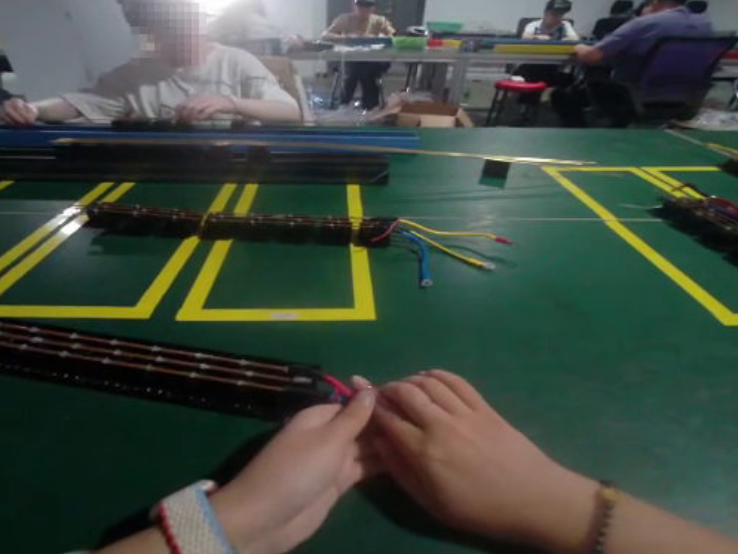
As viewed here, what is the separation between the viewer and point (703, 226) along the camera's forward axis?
26.53 inches

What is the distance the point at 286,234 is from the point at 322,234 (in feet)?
0.158

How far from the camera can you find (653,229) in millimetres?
702

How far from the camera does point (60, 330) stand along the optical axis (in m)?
0.394

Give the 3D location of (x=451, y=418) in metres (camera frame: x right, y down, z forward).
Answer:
(0.051, 0.115, 0.318)

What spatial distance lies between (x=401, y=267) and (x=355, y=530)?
0.333 m

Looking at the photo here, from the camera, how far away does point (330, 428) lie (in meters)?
0.313

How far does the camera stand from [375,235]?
1.973 feet

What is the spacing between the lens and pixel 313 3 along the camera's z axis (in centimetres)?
444.9

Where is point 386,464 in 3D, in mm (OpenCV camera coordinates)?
(9, 155, 323)

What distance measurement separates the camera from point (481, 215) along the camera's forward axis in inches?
27.79

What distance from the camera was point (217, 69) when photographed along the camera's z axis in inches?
43.16

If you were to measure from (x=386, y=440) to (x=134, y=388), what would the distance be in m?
0.211

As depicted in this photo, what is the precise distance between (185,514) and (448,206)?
604 millimetres

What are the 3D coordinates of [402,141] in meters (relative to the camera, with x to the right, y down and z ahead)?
(0.067, -0.368, 0.910)

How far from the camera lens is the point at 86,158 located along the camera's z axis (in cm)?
72.3
